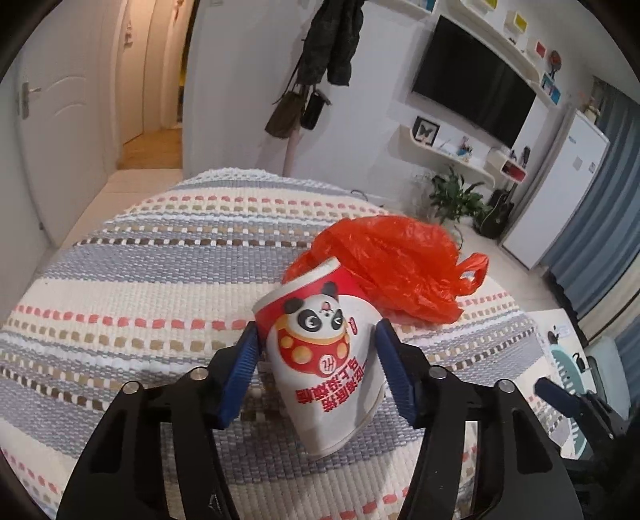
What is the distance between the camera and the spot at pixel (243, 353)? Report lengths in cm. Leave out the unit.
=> 9.2
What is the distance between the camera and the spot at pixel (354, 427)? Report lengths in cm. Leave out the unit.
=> 9.4
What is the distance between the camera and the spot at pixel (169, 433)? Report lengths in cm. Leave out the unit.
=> 8.5
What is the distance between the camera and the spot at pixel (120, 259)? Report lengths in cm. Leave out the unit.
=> 14.2
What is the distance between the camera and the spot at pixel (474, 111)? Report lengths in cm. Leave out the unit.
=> 120.5
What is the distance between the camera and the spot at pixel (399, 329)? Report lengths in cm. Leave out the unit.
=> 17.0
